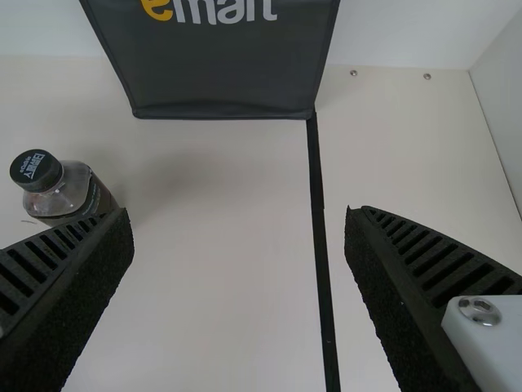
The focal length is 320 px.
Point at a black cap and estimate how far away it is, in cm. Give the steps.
Pixel: (35, 169)
Endpoints: (20, 155), (52, 187)
Size in the image = sqrt((52 - 20)^2 + (187 - 155)^2) = 45 px
Physical size: about 4.1 cm
Depth = focal length * physical size / size in the image = 320 * 4.1 / 45 = 29.2 cm
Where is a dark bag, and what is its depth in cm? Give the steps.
Pixel: (189, 59)
Endpoints: (109, 59), (325, 59)
Size in the image = 325 - 109 = 216 px
Physical size: about 29.0 cm
Depth = focal length * physical size / size in the image = 320 * 29.0 / 216 = 43.0 cm
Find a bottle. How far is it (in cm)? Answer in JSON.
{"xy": [64, 192], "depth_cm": 32.3}
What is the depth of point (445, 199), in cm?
48.8
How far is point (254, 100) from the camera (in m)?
0.50
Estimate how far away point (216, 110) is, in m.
0.51
